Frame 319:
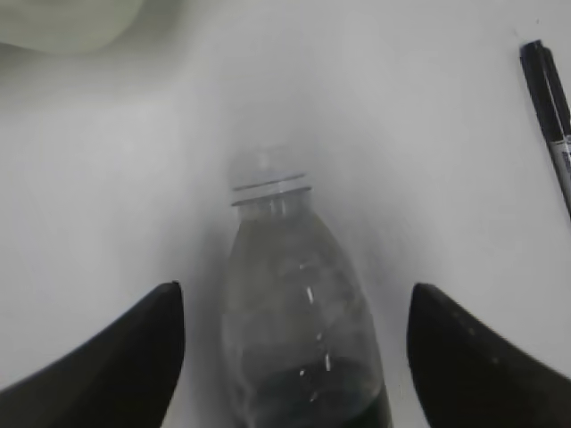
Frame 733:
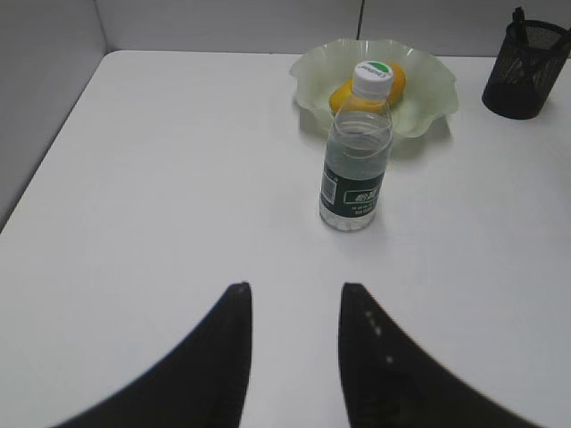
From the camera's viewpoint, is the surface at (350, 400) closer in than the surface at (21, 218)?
yes
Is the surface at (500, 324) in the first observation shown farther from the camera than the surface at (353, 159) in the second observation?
no
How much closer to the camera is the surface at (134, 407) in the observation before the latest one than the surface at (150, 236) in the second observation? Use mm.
351 mm
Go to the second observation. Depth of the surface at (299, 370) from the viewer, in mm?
approximately 349 mm
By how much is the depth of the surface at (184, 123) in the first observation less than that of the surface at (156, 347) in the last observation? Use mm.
162 mm
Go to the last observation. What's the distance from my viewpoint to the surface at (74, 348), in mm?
approximately 357 mm
